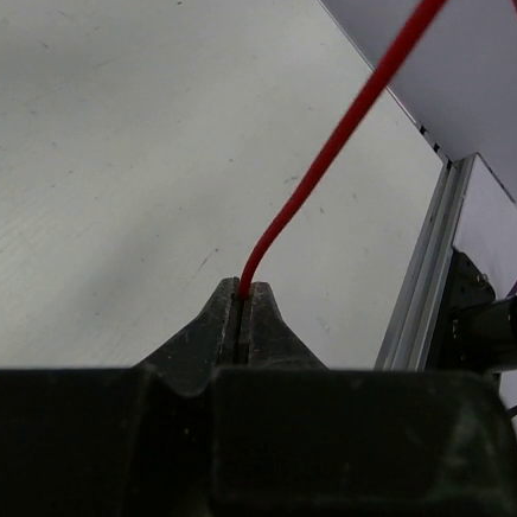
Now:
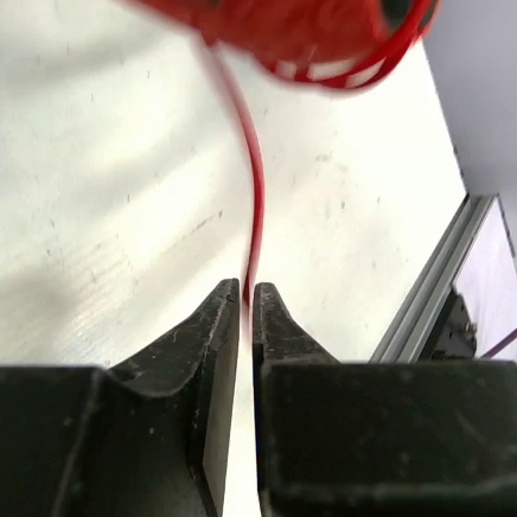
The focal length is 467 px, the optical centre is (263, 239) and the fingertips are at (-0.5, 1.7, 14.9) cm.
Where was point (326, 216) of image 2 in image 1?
[309, 222]
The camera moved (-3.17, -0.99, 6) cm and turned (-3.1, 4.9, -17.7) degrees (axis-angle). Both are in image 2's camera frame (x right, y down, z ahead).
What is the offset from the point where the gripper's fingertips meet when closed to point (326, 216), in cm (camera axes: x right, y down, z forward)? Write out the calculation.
Match in image 1: (309, 222)
Lens distortion: small
Without the rotation = (309, 222) rotated by (3.1, -4.9, 17.7) degrees = (276, 206)
Parallax in x = 276 - 326 = -50 px
Pixels from centre = 276 - 263 = 13 px
Depth = (focal length * move right - pixels from centre * move ahead) / parallax = (467 * (-3.17) - 13 * 6) / (-50) = (-1480.39 - 78) / (-50) = -1558.39 / (-50) = 31.2 cm
Right of the camera = (x - centre x) * depth / focal length = (326 - 263) * 31.2 / 467 = 4.2 cm
Down from the camera = (y - centre y) * depth / focal length = (216 - 239) * 31.2 / 467 = -1.5 cm
Offset = (right, down, depth) - fingertips = (4.2, -1.5, 31.2) - (-0.5, 1.7, 14.9) = (4.7, -3.2, 16.3) cm
If I closed now, would that point be between the fingertips? no
